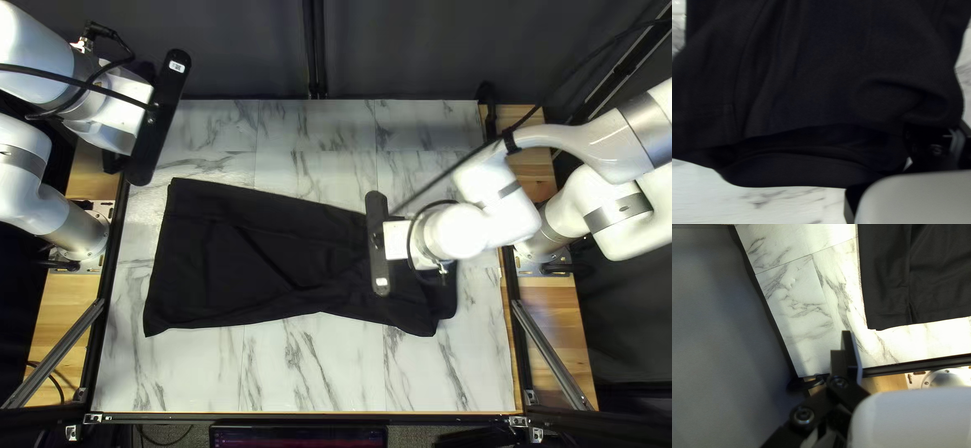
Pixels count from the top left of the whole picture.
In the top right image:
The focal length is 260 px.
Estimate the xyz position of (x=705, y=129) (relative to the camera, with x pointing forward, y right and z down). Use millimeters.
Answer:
(211, -93, 14)

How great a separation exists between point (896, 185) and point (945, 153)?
4.6cm

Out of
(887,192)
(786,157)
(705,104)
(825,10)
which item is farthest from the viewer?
(786,157)

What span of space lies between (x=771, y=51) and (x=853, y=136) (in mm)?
121

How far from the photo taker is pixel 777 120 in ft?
0.703

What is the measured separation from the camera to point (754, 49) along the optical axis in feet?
0.668

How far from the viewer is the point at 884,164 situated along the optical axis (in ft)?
0.867

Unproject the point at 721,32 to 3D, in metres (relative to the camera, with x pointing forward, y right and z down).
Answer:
(0.197, -0.075, -0.060)

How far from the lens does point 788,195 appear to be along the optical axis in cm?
30.4

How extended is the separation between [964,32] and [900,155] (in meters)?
0.135

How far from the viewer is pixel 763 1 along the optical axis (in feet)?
0.645

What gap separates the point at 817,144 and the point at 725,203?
0.406 feet

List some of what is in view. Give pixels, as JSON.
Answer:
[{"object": "cloth", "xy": [817, 78]}]

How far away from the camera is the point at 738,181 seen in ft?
0.826

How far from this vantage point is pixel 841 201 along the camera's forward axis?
328mm

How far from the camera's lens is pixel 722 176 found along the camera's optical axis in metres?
0.248

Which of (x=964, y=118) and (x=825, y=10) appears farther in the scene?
(x=964, y=118)

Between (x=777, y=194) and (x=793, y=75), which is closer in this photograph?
(x=793, y=75)
